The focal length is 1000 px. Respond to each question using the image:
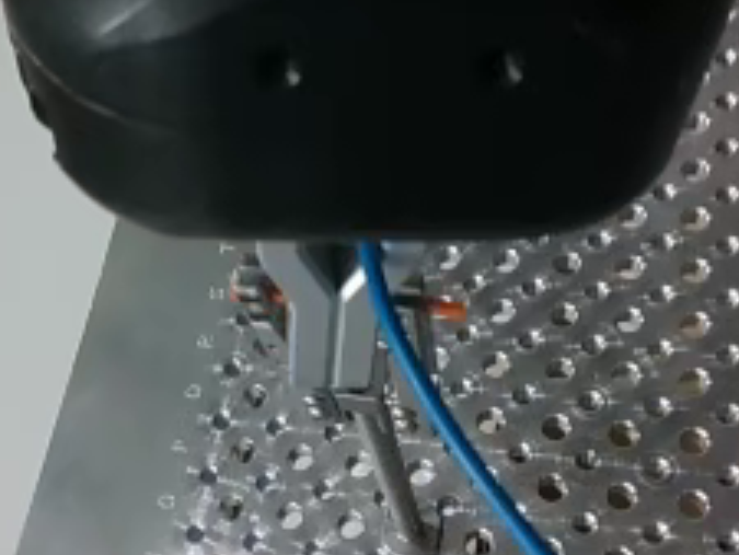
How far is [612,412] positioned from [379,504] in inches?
3.10

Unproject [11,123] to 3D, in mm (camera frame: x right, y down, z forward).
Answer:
(-159, -69, 431)

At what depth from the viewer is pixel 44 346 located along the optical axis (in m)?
0.37

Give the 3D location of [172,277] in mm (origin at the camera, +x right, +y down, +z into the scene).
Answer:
(-74, 0, 372)

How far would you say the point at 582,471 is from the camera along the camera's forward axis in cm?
31.6

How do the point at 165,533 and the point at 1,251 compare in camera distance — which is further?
the point at 1,251

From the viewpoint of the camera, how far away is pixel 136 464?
33.6 cm

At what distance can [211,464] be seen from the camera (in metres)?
0.33

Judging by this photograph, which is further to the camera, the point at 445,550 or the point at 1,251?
the point at 1,251

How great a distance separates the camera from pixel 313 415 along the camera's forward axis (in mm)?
337

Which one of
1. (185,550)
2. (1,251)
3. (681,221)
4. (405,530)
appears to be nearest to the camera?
(405,530)

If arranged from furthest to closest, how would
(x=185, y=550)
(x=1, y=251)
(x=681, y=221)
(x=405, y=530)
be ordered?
(x=1, y=251), (x=681, y=221), (x=185, y=550), (x=405, y=530)

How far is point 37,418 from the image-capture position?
357 millimetres

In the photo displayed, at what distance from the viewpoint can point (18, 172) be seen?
1.369ft

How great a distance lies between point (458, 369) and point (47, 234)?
17.9 cm

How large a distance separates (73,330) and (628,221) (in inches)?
8.11

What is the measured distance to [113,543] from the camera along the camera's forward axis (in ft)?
1.06

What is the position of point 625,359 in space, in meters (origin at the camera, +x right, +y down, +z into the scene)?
(0.081, 0.026, 0.332)

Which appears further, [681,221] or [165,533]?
[681,221]

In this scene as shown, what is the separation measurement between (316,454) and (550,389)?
7.8cm

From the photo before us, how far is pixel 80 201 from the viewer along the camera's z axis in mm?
403

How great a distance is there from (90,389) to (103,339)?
20 millimetres

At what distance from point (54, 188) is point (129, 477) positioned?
14.0cm
